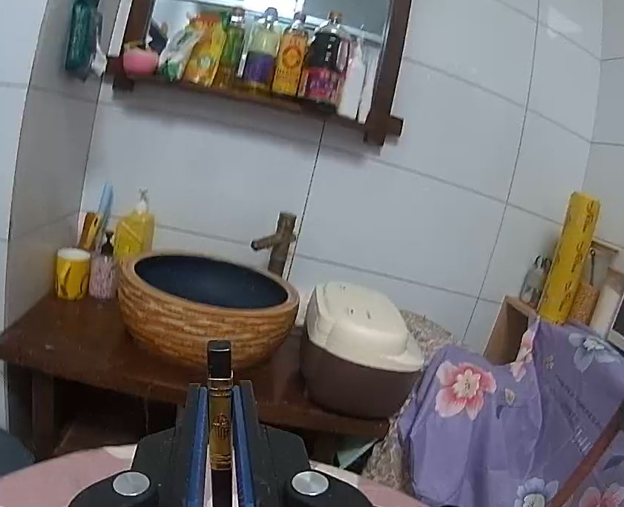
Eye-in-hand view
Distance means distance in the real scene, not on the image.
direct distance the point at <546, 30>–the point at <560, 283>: 770 millimeters
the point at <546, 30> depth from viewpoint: 1179 millimeters
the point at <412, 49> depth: 1142 millimeters
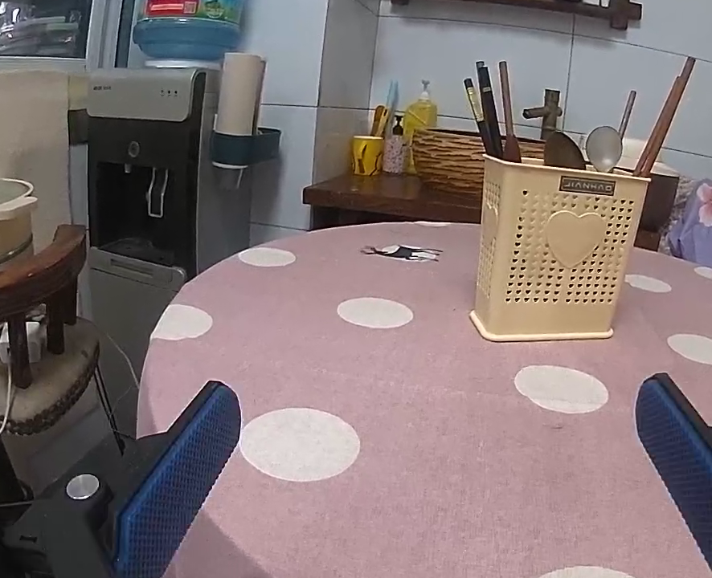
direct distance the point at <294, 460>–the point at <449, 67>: 1335 millimeters
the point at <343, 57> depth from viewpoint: 1159 millimeters
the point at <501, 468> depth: 260 millimeters
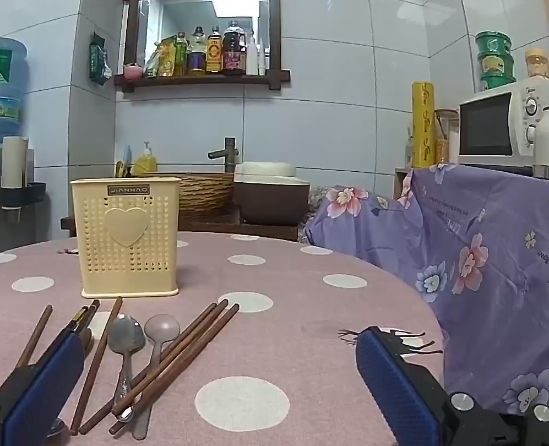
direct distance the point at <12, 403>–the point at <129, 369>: 222 millimeters
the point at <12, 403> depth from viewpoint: 53 millimeters
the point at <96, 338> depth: 294 millimeters
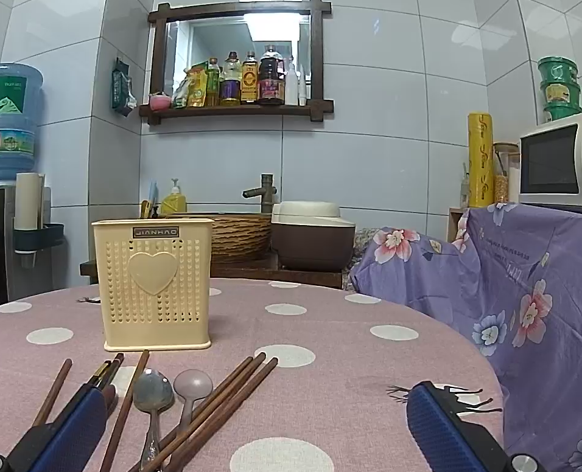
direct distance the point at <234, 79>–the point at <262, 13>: 363 millimeters
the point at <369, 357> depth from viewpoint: 425 millimeters
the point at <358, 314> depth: 602 millimeters
